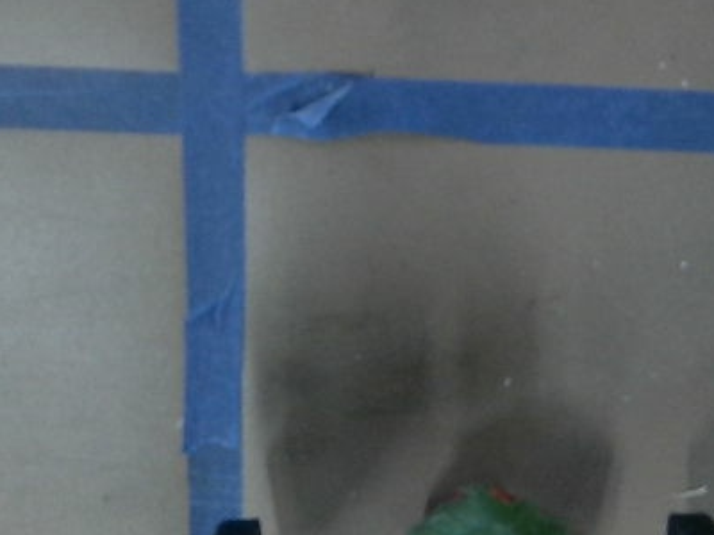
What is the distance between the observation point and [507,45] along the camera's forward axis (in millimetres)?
130

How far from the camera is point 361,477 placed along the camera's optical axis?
155mm

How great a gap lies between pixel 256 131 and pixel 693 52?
71 millimetres

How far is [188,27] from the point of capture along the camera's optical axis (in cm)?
13.0

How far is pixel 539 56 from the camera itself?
0.130 m

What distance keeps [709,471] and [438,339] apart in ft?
0.192

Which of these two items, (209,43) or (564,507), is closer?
(209,43)

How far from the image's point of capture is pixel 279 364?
14.8cm

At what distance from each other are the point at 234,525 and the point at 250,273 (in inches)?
1.79

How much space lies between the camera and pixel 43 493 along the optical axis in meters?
0.157

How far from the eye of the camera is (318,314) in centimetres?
14.5

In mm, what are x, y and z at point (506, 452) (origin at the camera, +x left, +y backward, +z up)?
(-28, -153, -34)

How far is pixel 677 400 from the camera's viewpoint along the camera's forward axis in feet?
0.488

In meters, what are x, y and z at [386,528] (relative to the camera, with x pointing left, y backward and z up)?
(-0.006, -0.158, -0.050)

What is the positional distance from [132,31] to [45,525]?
0.304ft

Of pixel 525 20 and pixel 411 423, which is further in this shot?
pixel 411 423

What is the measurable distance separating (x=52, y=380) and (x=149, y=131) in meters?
0.049

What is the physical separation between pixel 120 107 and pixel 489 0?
6.1 cm

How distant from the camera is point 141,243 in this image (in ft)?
0.463

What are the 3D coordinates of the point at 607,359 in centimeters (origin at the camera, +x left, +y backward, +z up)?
(-4.5, -14.7, -1.6)

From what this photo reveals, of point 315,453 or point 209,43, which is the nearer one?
point 209,43
